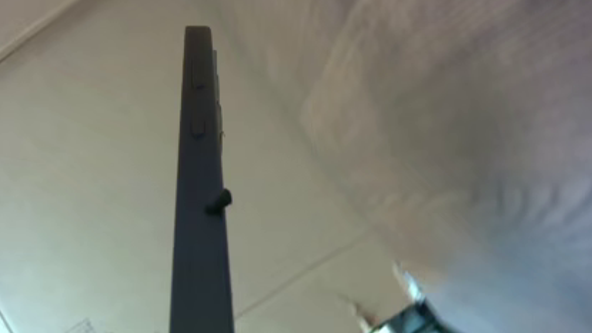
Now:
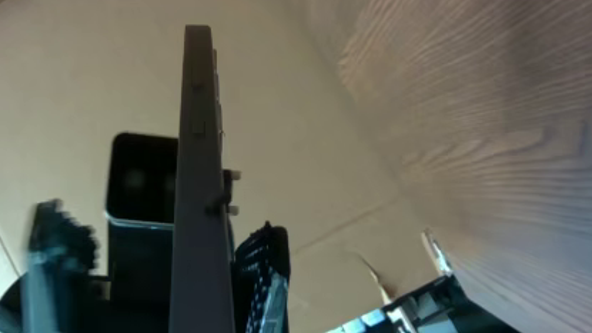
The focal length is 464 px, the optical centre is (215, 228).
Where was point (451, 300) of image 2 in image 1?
[432, 316]
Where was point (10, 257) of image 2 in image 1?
[4, 317]
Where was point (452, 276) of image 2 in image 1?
[425, 300]
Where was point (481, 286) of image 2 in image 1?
[449, 309]
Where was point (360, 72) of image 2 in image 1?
[320, 125]
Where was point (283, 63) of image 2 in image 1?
[250, 117]
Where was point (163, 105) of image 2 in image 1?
[142, 162]
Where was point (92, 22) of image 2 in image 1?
[70, 90]
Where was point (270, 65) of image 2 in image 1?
[239, 119]
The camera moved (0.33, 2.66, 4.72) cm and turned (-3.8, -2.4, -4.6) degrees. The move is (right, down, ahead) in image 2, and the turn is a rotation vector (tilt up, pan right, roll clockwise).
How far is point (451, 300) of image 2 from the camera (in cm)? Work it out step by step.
Same point in image 1: (432, 316)
Lens distortion: small
With the camera's turn undone = (432, 316) rotated by (3.8, 2.4, 4.6) degrees = (447, 304)
Shift in x = 447 − 451 = -4 px, too small to triangulate
Depth by eye ≈ 331.1 cm
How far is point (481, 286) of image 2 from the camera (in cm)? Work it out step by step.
Same point in image 1: (449, 309)
Lens distortion: small
With the camera's turn undone = (449, 309) rotated by (3.8, 2.4, 4.6) degrees = (465, 298)
Shift in x = 465 − 481 = -16 px
Pixels from centre = 465 − 215 = 250 px
Depth = (focal length × move right − pixels from centre × move ahead) ÷ shift = (464 × 0.33 − 250 × 4.72) ÷ (-16) = (153.12 − 1180) ÷ (-16) = -1026.88 ÷ (-16) = 64.2 cm
